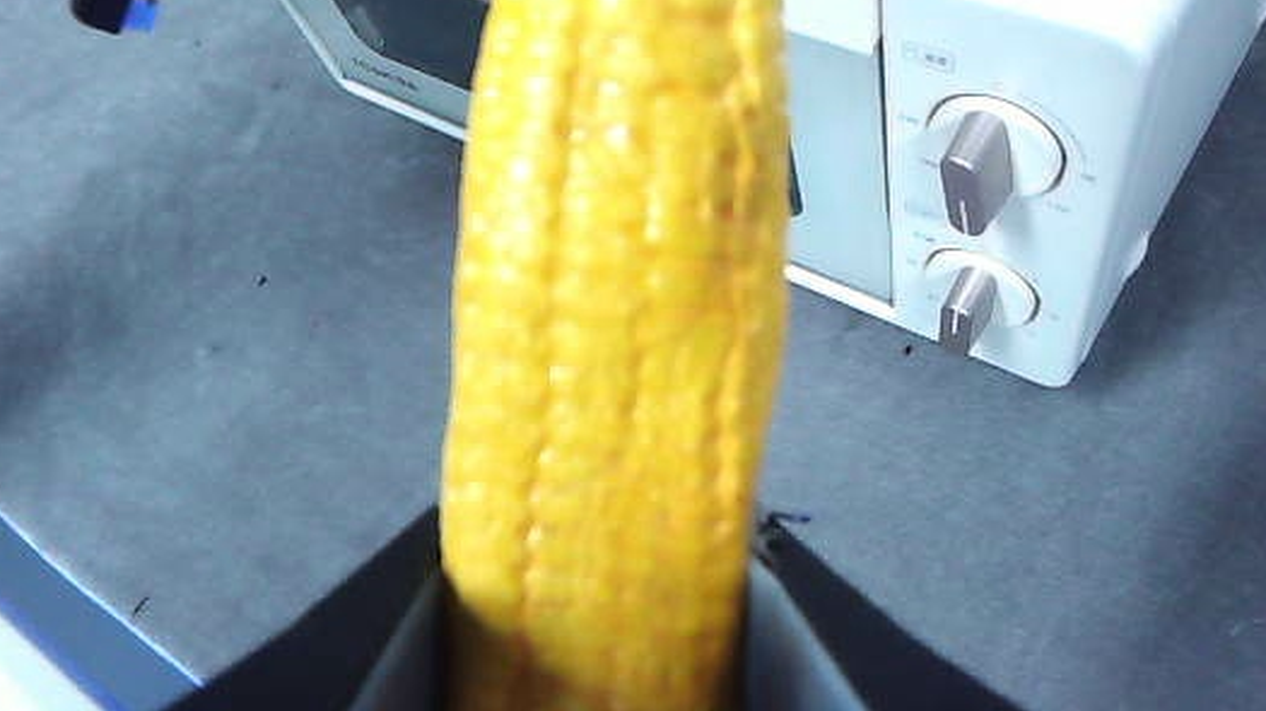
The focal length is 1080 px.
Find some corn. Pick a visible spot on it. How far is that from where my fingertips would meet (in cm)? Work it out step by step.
Where the fingertips would meet: pixel (596, 534), depth ~ 13.4 cm
Corn: pixel (616, 328), depth ~ 10.0 cm
Forward = object depth - fingertip depth = 10.0 - 13.4 = -3.4 cm
Right of the fingertips ~ 0.2 cm
Down from the fingertips ~ -2.5 cm
Straight-line distance = sqrt(forward**2 + right**2 + down**2) = sqrt((-3.4)**2 + 0.2**2 + (-2.5)**2) = 4.2 cm
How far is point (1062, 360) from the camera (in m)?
0.366
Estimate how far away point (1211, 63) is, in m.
0.316
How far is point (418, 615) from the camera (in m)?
0.102
